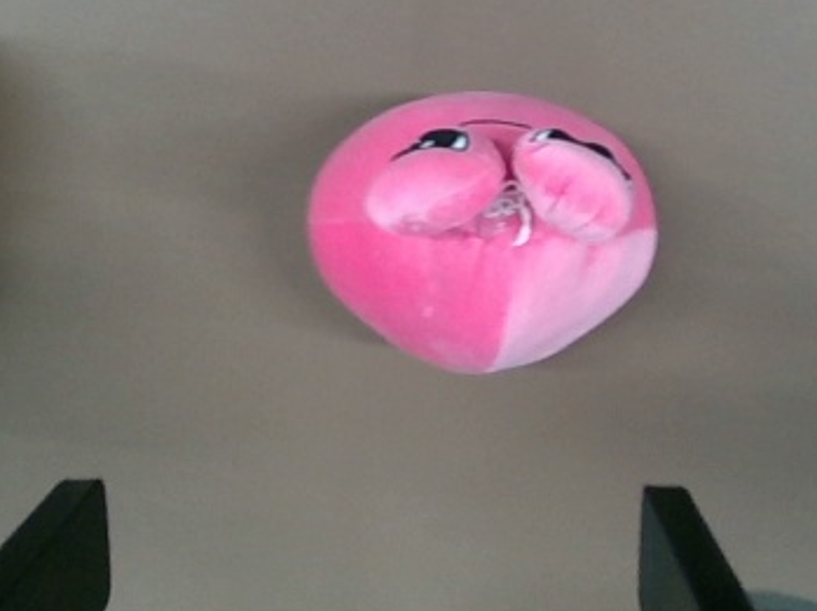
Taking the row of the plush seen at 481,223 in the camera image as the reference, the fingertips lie below it.
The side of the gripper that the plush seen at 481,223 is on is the right.
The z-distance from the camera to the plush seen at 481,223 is 16 inches.
